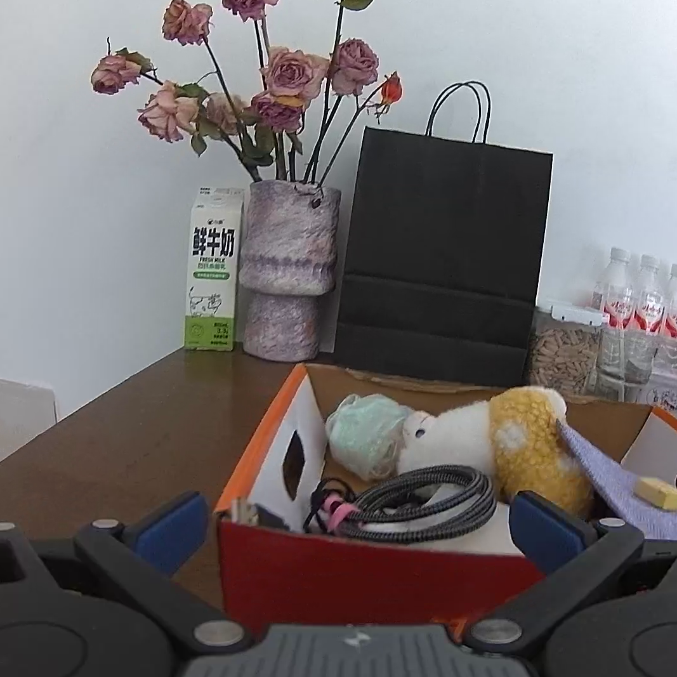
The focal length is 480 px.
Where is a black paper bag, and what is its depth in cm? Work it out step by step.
Position in the image: (449, 221)
Endpoints: (347, 246), (539, 272)
Size in the image = √((539 - 347)² + (272 - 246)²) = 194 px
True size ≈ 24.8 cm
Distance = focal length · true size / size in the image = 480 · 24.8 / 194 = 61.4 cm
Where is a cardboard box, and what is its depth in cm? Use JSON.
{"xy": [276, 575], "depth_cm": 17.1}
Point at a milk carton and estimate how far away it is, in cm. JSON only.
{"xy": [212, 255], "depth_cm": 61.7}
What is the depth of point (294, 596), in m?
0.175
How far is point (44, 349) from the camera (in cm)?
78.3
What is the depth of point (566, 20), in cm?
55.2
